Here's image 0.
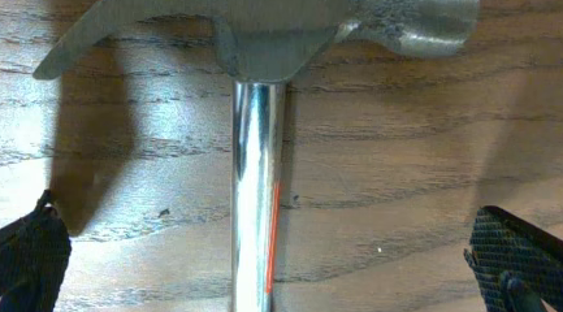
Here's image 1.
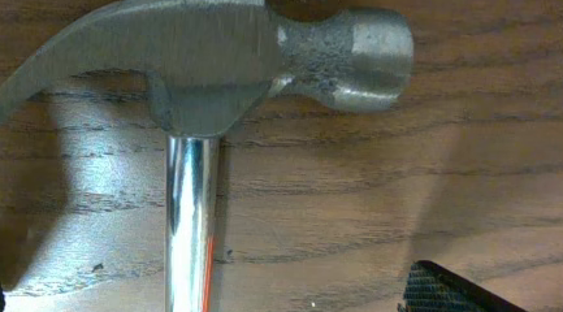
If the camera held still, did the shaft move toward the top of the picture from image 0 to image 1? no
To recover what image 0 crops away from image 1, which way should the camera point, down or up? up
